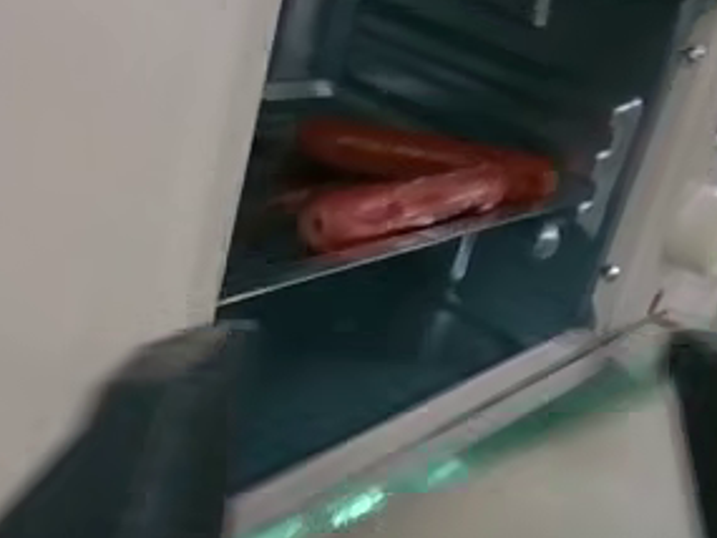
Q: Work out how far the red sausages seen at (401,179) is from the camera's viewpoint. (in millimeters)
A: 324 millimeters
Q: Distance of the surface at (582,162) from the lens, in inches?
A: 14.6 inches
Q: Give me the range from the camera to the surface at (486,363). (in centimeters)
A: 34.7 centimeters
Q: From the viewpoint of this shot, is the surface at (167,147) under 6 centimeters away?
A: no
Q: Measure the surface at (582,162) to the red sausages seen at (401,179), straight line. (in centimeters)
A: 8.4 centimeters
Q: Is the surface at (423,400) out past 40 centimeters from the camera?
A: no
